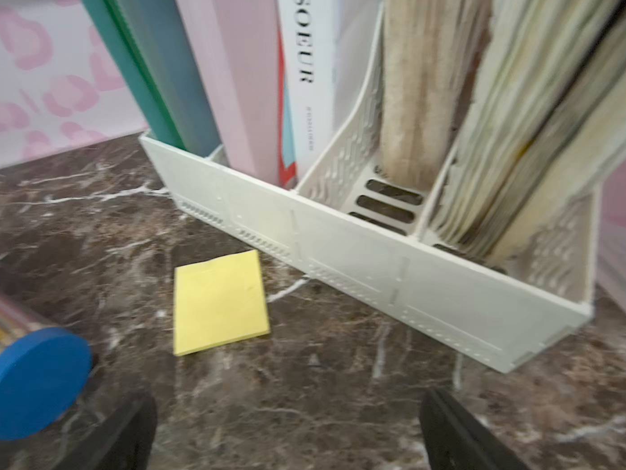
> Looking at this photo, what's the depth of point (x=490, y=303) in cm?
17.9 cm
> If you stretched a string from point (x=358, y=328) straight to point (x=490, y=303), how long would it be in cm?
9.5 cm
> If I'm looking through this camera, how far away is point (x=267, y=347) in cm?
23.6 cm
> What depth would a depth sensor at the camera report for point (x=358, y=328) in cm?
24.2 cm
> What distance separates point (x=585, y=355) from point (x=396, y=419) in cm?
13.7 cm
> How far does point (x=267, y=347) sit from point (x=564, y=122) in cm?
22.4 cm
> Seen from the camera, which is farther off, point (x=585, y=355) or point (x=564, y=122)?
Point (x=585, y=355)
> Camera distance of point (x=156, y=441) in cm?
20.1 cm
